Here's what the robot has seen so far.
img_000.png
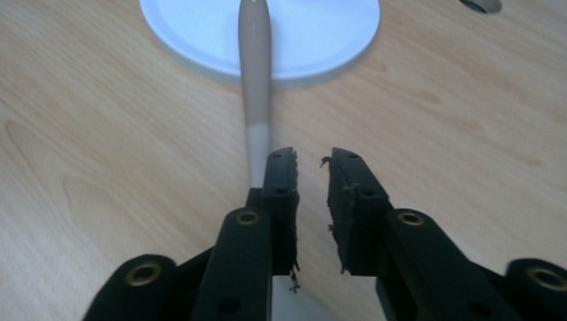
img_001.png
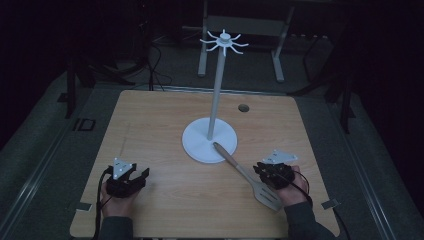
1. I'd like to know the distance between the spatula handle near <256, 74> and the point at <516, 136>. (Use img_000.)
205 millimeters
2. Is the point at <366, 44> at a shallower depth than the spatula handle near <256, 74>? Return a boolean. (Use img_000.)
False
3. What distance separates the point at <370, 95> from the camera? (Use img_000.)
226 millimeters
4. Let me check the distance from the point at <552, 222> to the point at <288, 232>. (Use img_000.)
214 millimeters
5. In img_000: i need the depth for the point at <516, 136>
223 millimeters
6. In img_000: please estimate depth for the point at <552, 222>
193 millimeters
